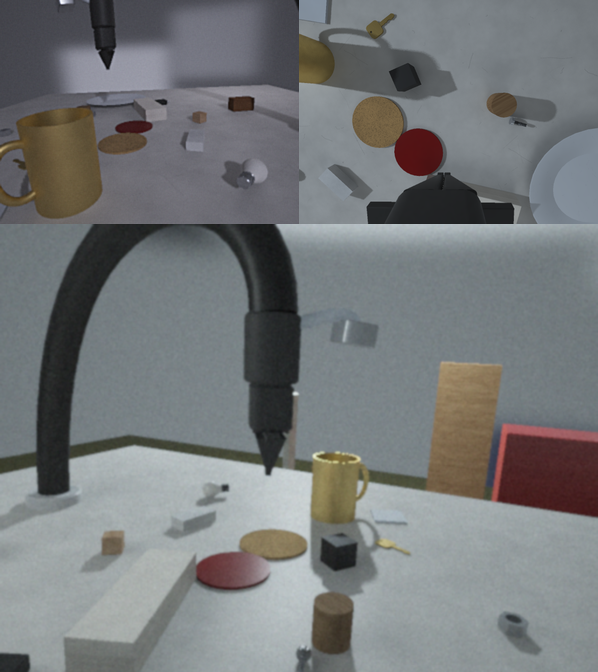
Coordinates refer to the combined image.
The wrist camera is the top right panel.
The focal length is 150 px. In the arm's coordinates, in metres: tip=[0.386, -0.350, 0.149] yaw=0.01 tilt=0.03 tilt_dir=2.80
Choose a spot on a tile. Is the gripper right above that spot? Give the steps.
Tile: pixel (313, 11)
Where the gripper would land: (450, 135)
Gap right in the image ≈ -0.253 m
Gap up in the image ≈ 0.241 m
Image right, in the arm's axes = (cos(yaw), sin(yaw)) = (cos(0.01), sin(0.01)) = (1.000, 0.010)
Image up, in the arm's axes = (-sin(yaw), cos(yaw)) = (-0.010, 1.000)
Move = gap right × image right + gap up × image up = -0.253 × (1.000, 0.010) + 0.241 × (-0.010, 1.000) = (-0.255, 0.238) m
Goal = tip + move = (0.386, -0.350) + (-0.255, 0.238) = (0.131, -0.112) m
Distance to move = √((-0.255)² + 0.238²) = 0.349 m
Lined up (within 0.02 m)? 0.349 ≥ 0.02, so no
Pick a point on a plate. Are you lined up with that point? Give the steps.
Plate: pixel (567, 182)
Where the gripper would land: (450, 135)
Gap right in the image ≈ 0.226 m
Gap up in the image ≈ -0.092 m
Image right, in the arm's axes = (cos(yaw), sin(yaw)) = (cos(0.01), sin(0.01)) = (1.000, 0.010)
Image up, in the arm's axes = (-sin(yaw), cos(yaw)) = (-0.010, 1.000)
Move = gap right × image right + gap up × image up = 0.226 × (1.000, 0.010) + (-0.092) × (-0.010, 1.000) = (0.227, -0.090) m
Goal = tip + move = (0.386, -0.350) + (0.227, -0.090) = (0.613, -0.440) m
Distance to move = √(0.227² + (-0.090)²) = 0.244 m
Lined up (within 0.02 m)? 0.244 ≥ 0.02, so no
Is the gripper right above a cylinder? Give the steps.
Cylinder: pixel (502, 104)
Where the gripper would land: (450, 135)
Gap right in the image ≈ 0.087 m
Gap up in the image ≈ 0.062 m
Image right, in the arm's axes = (cos(yaw), sin(yaw)) = (cos(0.01), sin(0.01)) = (1.000, 0.010)
Image up, in the arm's axes = (-sin(yaw), cos(yaw)) = (-0.010, 1.000)
Move = gap right × image right + gap up × image up = 0.087 × (1.000, 0.010) + 0.062 × (-0.010, 1.000) = (0.086, 0.063) m
Goal = tip + move = (0.386, -0.350) + (0.086, 0.063) = (0.472, -0.287) m
Distance to move = √(0.086² + 0.063²) = 0.107 m
Lined up (within 0.02 m)? 0.107 ≥ 0.02, so no
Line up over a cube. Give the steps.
Cube: pixel (405, 77)
Where the gripper would land: (450, 135)
Gap right in the image ≈ -0.073 m
Gap up in the image ≈ 0.110 m
Image right, in the arm's axes = (cos(yaw), sin(yaw)) = (cos(0.01), sin(0.01)) = (1.000, 0.010)
Image up, in the arm's axes = (-sin(yaw), cos(yaw)) = (-0.010, 1.000)
Move = gap right × image right + gap up × image up = -0.073 × (1.000, 0.010) + 0.110 × (-0.010, 1.000) = (-0.074, 0.109) m
Goal = tip + move = (0.386, -0.350) + (-0.074, 0.109) = (0.312, -0.241) m
Distance to move = √((-0.074)² + 0.109²) = 0.132 m
Lined up before the move (within 0.02 m)? 0.132 ≥ 0.02, so no
